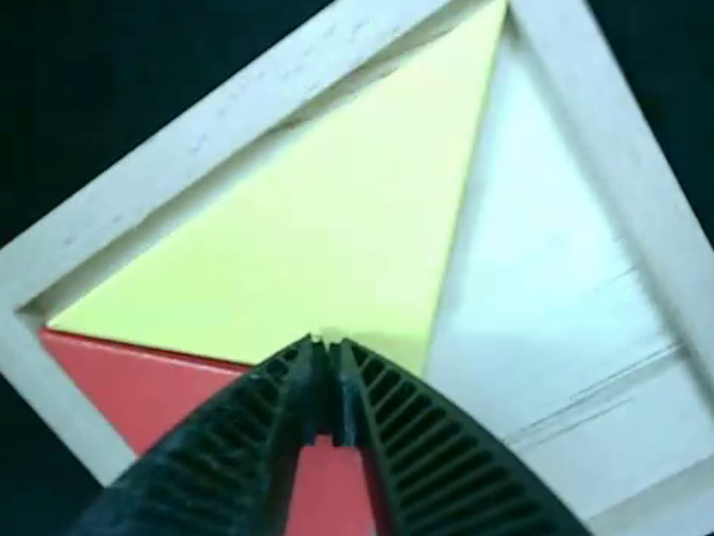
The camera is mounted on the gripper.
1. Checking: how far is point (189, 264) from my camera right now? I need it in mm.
Roughly 131 millimetres from the viewpoint.
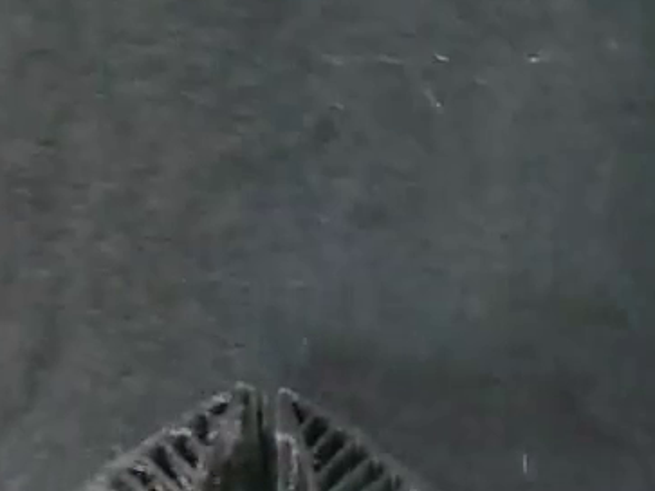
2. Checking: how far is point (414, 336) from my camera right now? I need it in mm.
Roughly 156 millimetres from the viewpoint.
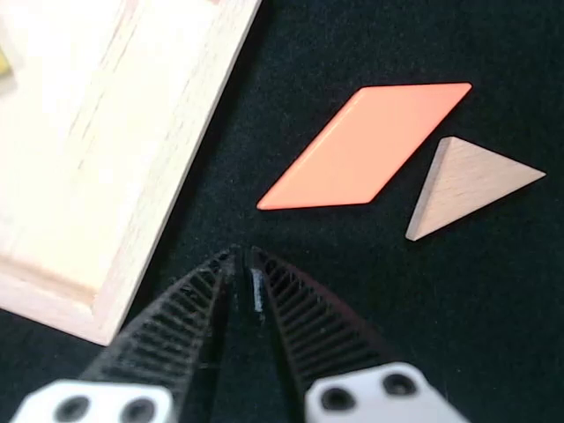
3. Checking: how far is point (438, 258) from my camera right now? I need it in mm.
Roughly 139 millimetres from the viewpoint.
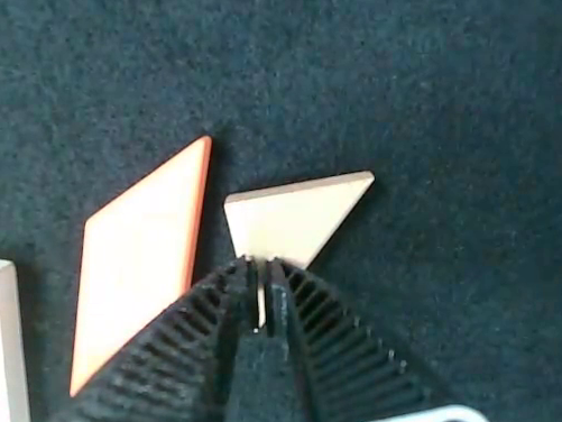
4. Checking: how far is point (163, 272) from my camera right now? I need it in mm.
Roughly 126 millimetres from the viewpoint.
